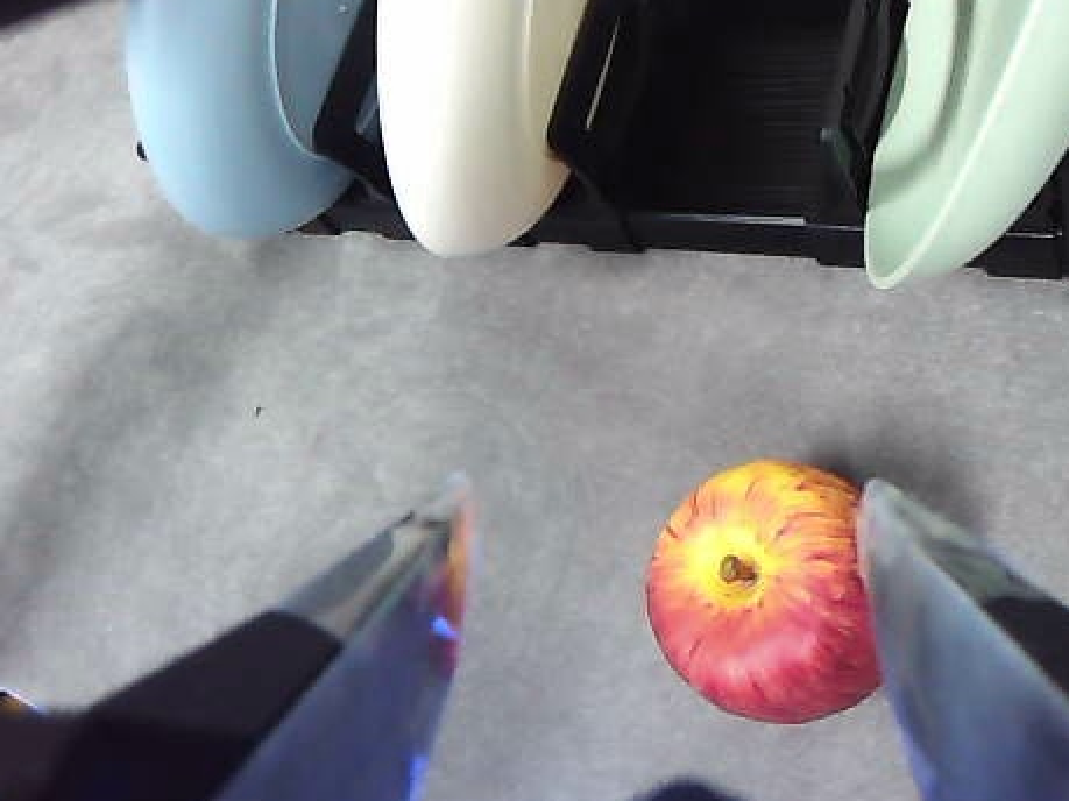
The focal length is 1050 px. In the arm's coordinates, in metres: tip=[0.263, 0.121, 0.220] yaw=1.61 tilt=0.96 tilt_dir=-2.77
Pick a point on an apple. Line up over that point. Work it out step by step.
Apple: pixel (758, 611)
Where the gripper would land: (972, 732)
Offset right in the picture: about -0.040 m
Offset up in the picture: about 0.024 m
Picture right, in the arm's axes = (cos(yaw), sin(yaw)) = (cos(1.61), sin(1.61)) = (-0.039, 0.999)
Picture up, in the arm's axes = (-sin(yaw), cos(yaw)) = (-0.999, -0.039)
Move = offset right * picture right + offset up * picture up = -0.040 * (-0.039, 0.999) + 0.024 * (-0.999, -0.039) = (-0.022, -0.041) m
New position = tip + move = (0.263, 0.121) + (-0.022, -0.041) = (0.241, 0.080) m
Length of the move = sqrt((-0.022)^2 + (-0.041)^2) = 0.047 m
Lined up before moving (within 0.02 m)? 0.047 >= 0.02, so no
